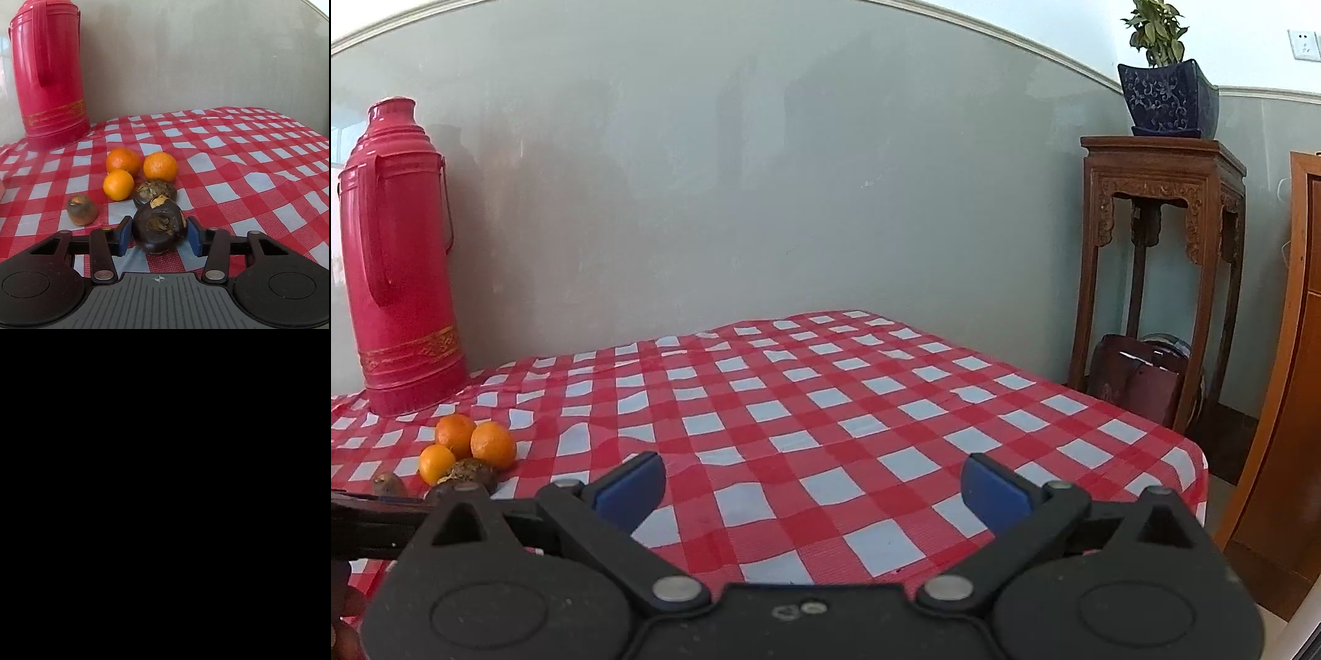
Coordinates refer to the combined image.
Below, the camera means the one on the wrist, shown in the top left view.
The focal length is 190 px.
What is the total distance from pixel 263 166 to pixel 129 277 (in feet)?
0.824

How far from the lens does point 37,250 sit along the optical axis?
6.8 centimetres

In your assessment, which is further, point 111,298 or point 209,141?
point 209,141

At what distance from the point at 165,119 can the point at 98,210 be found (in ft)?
1.000

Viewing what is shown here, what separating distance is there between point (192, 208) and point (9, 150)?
0.411 meters

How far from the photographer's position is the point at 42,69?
240mm

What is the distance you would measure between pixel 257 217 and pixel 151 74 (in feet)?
1.360

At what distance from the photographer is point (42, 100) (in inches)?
10.64

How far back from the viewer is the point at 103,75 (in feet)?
1.349

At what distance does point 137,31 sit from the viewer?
14.97 inches

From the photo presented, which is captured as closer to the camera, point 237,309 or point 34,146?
point 237,309

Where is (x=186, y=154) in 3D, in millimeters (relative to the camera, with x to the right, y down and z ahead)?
(32, -15, 275)

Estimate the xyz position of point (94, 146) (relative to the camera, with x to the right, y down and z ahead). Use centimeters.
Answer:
(-12.2, -3.2, 31.5)

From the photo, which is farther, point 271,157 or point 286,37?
point 286,37

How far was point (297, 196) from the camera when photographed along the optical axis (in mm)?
185

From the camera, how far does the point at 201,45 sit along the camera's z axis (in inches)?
17.19

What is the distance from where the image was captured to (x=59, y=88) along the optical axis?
0.279 meters
